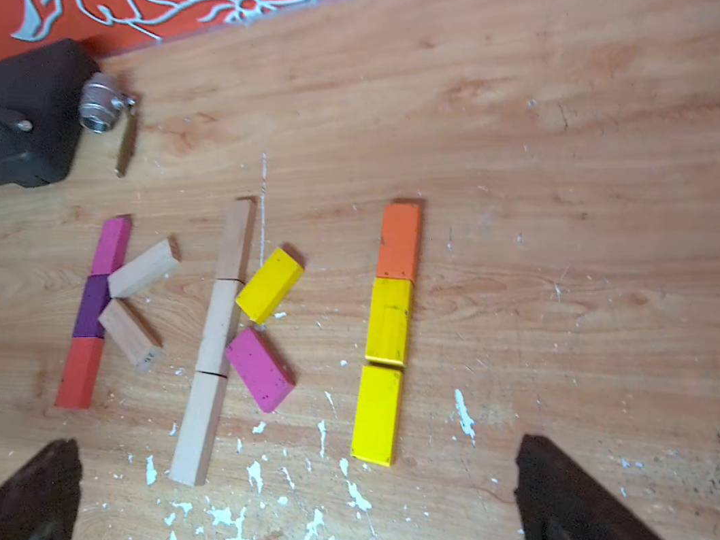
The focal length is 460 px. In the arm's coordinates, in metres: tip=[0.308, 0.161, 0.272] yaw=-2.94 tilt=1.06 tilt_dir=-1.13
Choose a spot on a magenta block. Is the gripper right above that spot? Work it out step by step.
Magenta block: pixel (252, 358)
Where the gripper would land: (457, 492)
Gap right in the image: about -0.145 m
Gap up in the image: about 0.088 m
Image right, in the arm's axes = (cos(yaw), sin(yaw)) = (cos(-2.94), sin(-2.94)) = (-0.980, -0.200)
Image up, in the arm's axes = (-sin(yaw), cos(yaw)) = (0.200, -0.980)
Move = gap right * image right + gap up * image up = -0.145 * (-0.980, -0.200) + 0.088 * (0.200, -0.980) = (0.160, -0.057) m
New position = tip + move = (0.308, 0.161) + (0.160, -0.057) = (0.468, 0.104) m
Distance to move = sqrt(0.160^2 + (-0.057)^2) = 0.170 m
Lined up (within 0.02 m)? 0.170 >= 0.02, so no
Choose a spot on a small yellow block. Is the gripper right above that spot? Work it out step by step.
Small yellow block: pixel (279, 273)
Where the gripper would land: (457, 492)
Gap right in the image: about -0.124 m
Gap up in the image: about 0.154 m
Image right, in the arm's axes = (cos(yaw), sin(yaw)) = (cos(-2.94), sin(-2.94)) = (-0.980, -0.200)
Image up, in the arm's axes = (-sin(yaw), cos(yaw)) = (0.200, -0.980)
Move = gap right * image right + gap up * image up = -0.124 * (-0.980, -0.200) + 0.154 * (0.200, -0.980) = (0.152, -0.126) m
New position = tip + move = (0.308, 0.161) + (0.152, -0.126) = (0.460, 0.035) m
Distance to move = sqrt(0.152^2 + (-0.126)^2) = 0.197 m
Lined up (within 0.02 m)? 0.197 >= 0.02, so no
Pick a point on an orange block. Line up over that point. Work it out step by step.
Orange block: pixel (401, 225)
Where the gripper would land: (457, 492)
Gap right in the image: about -0.013 m
Gap up in the image: about 0.177 m
Image right, in the arm's axes = (cos(yaw), sin(yaw)) = (cos(-2.94), sin(-2.94)) = (-0.980, -0.200)
Image up, in the arm's axes = (-sin(yaw), cos(yaw)) = (0.200, -0.980)
Move = gap right * image right + gap up * image up = -0.013 * (-0.980, -0.200) + 0.177 * (0.200, -0.980) = (0.048, -0.171) m
New position = tip + move = (0.308, 0.161) + (0.048, -0.171) = (0.356, -0.010) m
Distance to move = sqrt(0.048^2 + (-0.171)^2) = 0.178 m
Lined up before the move (within 0.02 m)? 0.178 >= 0.02, so no
